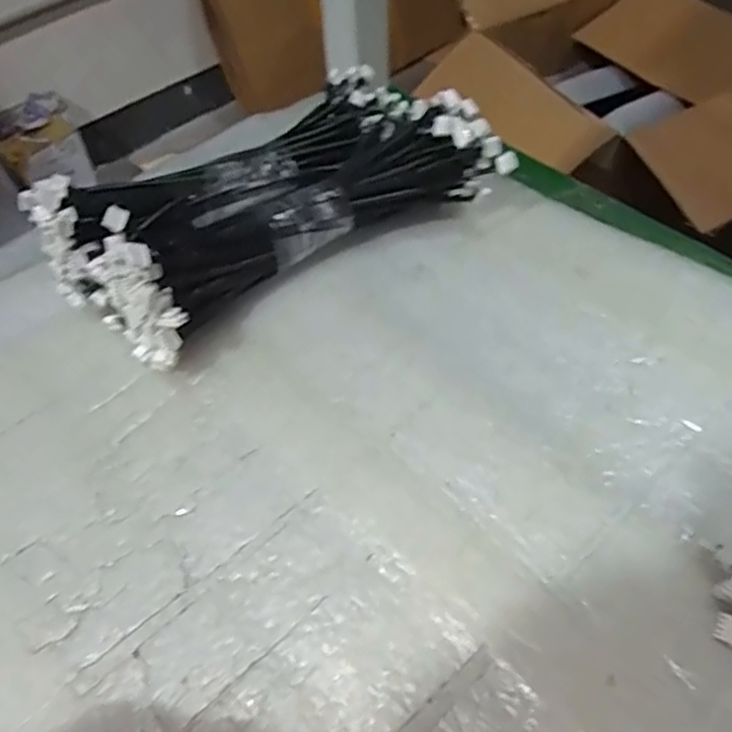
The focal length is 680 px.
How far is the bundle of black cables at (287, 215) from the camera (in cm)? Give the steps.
Edge pixels: (72, 306), (456, 91)
True size ≈ 28.9 cm
Size in the image = √((456 − 72)² + (306 − 91)²) = 440 px
Depth = focal length × true size / size in the image = 680 × 28.9 / 440 = 44.7 cm
